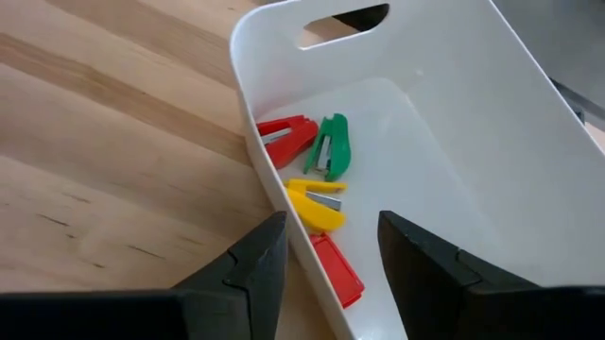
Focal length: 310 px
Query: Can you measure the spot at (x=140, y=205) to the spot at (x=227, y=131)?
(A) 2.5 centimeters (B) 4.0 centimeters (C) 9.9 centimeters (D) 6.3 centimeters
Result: (D)
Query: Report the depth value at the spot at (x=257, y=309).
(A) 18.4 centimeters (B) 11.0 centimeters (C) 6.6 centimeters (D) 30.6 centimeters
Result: (C)
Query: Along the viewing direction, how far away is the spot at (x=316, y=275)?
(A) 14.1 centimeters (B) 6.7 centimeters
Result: (A)
